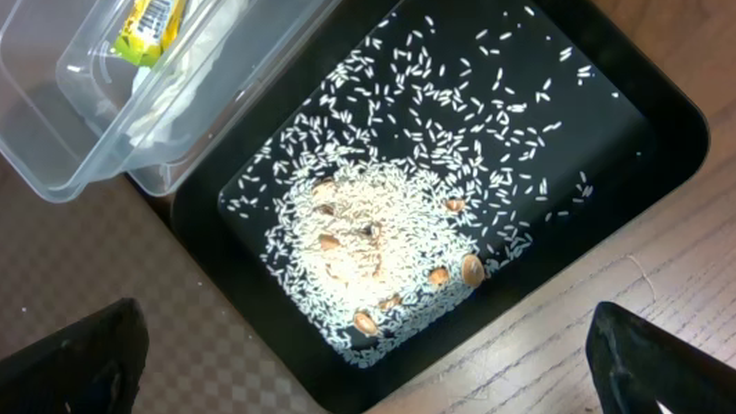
Query: How far past the fingertips, in the pointing direction, is the black tray at (345, 387)?
Result: 15.1 cm
Query: Looking at the image, how far left or right of the fingertips is the black tray at (345, 387)?
Result: left 1.2 cm
